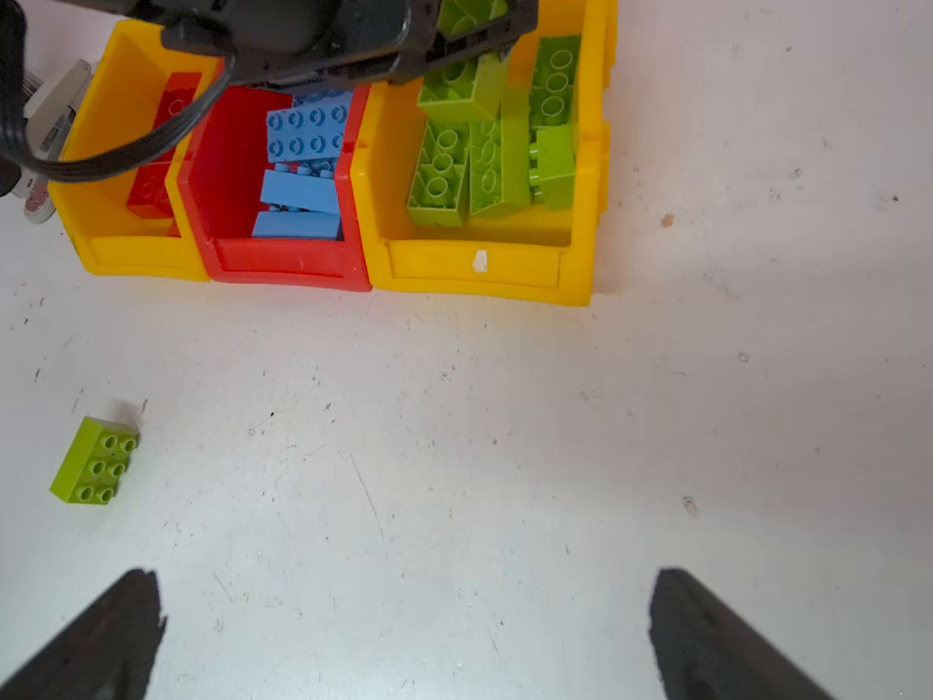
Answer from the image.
A pointer held at the green brick located at 94,464 should indicate the blue brick located at 299,191. Which way in the image does it aim horizontally, left or right? Right
If the robot visits the blue brick located at 299,191 first and then the green brick located at 94,464, which way does it travel between them, left or right? Left
